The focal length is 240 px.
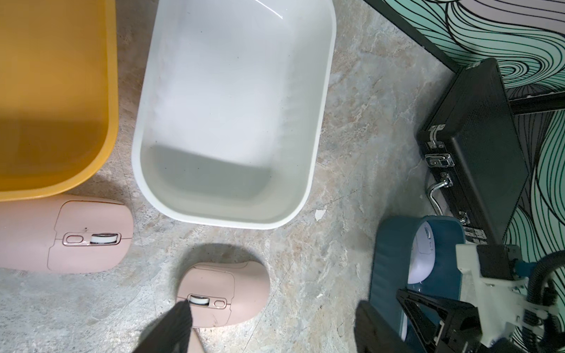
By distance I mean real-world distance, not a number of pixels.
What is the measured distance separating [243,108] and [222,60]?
5.1 cm

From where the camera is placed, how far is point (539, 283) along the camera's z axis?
218 mm

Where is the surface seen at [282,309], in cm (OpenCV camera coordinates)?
(-0.1, 16.4, 31.2)

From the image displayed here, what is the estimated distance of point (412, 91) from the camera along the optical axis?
16.84 inches

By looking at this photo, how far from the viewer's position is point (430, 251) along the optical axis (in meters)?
0.419

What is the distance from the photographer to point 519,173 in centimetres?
52.4

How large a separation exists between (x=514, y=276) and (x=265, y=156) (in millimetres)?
271

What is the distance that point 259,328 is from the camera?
11.66 inches

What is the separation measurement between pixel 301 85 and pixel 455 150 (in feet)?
0.966

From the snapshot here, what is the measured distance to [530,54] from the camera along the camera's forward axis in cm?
49.3

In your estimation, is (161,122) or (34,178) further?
(161,122)

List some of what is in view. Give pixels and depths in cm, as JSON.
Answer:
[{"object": "white box", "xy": [231, 87], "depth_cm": 26.0}, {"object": "yellow box", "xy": [26, 69], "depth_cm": 17.4}, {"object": "pink mouse", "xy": [227, 292], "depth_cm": 23.6}]

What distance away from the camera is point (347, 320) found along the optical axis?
1.226ft

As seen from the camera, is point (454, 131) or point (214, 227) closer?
point (214, 227)

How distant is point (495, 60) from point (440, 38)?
0.100 m

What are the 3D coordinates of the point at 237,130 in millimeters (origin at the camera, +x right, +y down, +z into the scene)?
(-52, -49, 268)

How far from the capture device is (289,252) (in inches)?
12.35

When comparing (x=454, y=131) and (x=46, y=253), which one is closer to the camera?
(x=46, y=253)
